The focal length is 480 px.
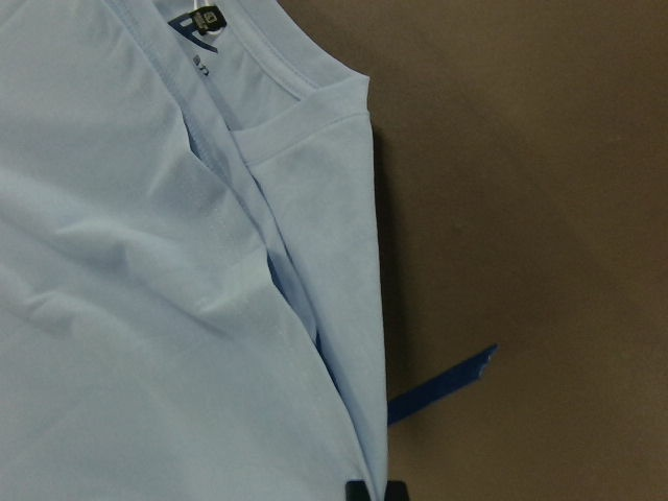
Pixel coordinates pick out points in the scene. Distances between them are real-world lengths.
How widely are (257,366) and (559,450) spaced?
0.142m

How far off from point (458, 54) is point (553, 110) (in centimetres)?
5.0

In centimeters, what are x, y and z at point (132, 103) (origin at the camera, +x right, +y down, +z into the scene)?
(-11.0, -7.9, 26.1)

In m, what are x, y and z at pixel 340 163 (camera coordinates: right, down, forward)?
(0.003, -0.039, 0.221)

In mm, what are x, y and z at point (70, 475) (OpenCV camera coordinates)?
(-147, 126, 267)

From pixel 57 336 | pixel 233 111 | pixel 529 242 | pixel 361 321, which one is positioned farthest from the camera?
pixel 57 336

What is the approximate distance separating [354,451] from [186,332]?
0.115 metres

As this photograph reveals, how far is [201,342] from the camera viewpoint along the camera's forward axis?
0.797 feet

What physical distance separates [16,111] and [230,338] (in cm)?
18.5

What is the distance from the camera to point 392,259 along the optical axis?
0.230m

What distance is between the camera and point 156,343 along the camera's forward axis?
0.250 metres

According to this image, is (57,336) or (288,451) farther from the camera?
(57,336)

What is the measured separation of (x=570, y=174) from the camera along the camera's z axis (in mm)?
214

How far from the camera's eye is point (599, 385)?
0.693 feet

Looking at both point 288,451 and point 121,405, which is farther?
point 121,405

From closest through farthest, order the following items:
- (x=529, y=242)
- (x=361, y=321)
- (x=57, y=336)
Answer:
(x=361, y=321), (x=529, y=242), (x=57, y=336)

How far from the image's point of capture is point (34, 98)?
0.898ft

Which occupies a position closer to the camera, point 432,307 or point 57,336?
point 432,307

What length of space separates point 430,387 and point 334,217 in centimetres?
9.2

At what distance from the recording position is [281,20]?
0.243 m

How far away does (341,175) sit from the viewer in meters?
0.219

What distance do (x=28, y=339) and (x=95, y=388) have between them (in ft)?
0.169

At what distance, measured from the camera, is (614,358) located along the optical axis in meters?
0.210
